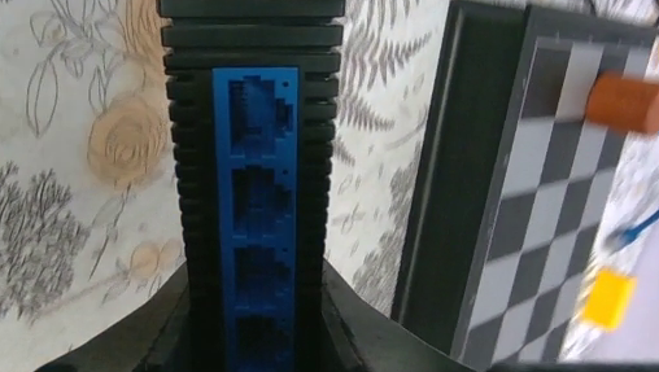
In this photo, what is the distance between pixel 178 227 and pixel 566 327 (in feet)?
1.02

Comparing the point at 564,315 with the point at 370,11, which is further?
the point at 564,315

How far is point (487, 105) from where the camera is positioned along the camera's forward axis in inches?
10.28

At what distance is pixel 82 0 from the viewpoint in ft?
0.48

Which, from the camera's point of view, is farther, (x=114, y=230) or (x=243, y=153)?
(x=114, y=230)

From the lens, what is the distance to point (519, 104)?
0.857 ft

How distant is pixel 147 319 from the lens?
3.55 inches

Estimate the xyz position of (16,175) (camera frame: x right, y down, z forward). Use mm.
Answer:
(-88, -3, 147)

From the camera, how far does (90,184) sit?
0.17 metres

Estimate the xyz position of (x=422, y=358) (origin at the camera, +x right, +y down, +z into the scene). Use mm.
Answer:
(12, 24, 79)

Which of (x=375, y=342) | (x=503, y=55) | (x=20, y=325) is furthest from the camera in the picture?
(x=503, y=55)

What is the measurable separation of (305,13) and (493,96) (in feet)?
0.61

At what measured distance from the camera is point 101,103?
0.16 meters

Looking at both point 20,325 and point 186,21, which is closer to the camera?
point 186,21

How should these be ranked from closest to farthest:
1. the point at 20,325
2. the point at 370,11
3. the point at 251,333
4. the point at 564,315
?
1. the point at 251,333
2. the point at 20,325
3. the point at 370,11
4. the point at 564,315

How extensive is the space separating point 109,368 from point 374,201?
0.21 m

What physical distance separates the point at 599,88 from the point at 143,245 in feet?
0.81

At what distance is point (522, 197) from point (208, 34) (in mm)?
236

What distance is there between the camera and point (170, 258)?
19.5cm

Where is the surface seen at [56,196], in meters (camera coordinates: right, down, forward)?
(-0.081, 0.003, 0.158)

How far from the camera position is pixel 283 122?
95mm

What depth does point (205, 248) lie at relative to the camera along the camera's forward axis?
0.10 meters

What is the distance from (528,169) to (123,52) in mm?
204
